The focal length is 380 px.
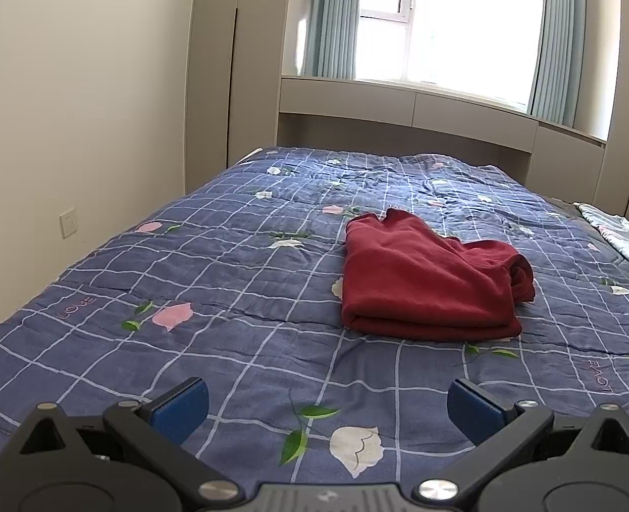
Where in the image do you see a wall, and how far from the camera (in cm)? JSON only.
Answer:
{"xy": [47, 118], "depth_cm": 98.5}

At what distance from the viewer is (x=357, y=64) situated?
2235mm

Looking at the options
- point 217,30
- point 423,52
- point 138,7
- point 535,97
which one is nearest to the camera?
point 138,7

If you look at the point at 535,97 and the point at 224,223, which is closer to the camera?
the point at 224,223

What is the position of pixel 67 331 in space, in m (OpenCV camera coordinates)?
(-0.263, 0.074, 0.329)

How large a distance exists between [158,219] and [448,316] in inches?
20.47

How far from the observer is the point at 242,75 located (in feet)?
6.046

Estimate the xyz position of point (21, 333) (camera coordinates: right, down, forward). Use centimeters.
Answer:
(-32.0, 7.5, 30.9)

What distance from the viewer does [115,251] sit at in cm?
48.9

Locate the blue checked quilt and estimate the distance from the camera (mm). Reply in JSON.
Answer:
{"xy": [234, 305], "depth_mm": 410}

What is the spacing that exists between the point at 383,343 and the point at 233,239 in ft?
1.009

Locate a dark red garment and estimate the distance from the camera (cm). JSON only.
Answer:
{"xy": [426, 279], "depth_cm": 40.2}

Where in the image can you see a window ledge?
(426, 102)

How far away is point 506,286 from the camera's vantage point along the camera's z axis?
0.369 meters

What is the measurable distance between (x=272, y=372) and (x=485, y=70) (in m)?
2.566

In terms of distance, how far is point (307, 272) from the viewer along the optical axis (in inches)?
19.23

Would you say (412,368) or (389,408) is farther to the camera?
(412,368)

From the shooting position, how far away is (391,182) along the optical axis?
3.499 ft

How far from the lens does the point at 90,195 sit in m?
1.322

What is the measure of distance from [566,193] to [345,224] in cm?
176.9

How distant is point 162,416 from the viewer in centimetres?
9.8
